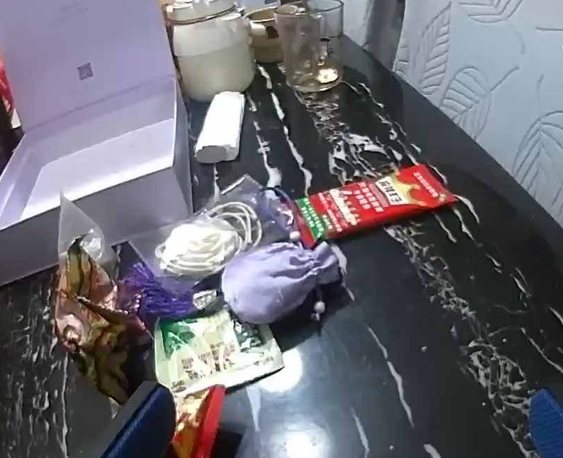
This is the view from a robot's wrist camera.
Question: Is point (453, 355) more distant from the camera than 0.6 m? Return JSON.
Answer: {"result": false}

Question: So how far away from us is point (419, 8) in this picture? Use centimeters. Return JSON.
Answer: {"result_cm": 51.4}

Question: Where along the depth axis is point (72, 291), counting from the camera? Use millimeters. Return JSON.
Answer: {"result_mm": 236}

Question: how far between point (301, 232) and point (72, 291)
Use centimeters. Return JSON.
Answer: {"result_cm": 17.3}

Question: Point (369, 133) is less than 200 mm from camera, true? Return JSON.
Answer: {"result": false}

